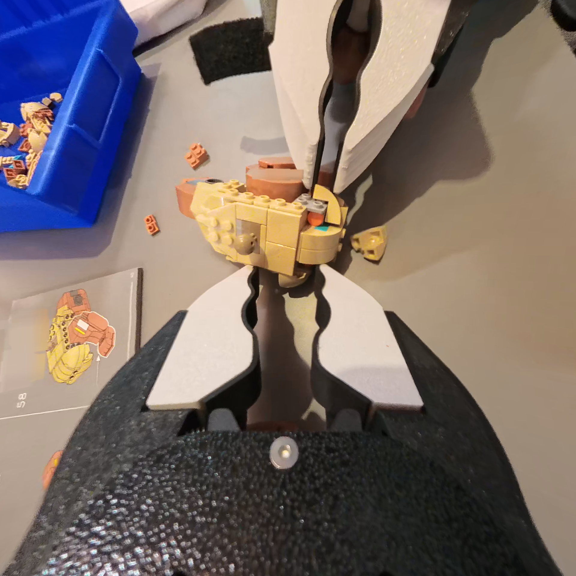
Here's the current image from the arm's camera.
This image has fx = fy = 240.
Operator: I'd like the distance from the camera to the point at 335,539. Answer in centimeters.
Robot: 3.9 centimeters, roughly.
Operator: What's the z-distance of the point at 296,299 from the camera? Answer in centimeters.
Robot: The depth is 15.3 centimeters.
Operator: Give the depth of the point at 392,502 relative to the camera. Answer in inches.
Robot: The point at 392,502 sits about 1.7 inches away.
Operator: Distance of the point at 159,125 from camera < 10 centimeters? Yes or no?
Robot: no
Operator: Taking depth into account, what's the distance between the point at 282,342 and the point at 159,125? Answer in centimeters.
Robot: I get 23.9 centimeters.
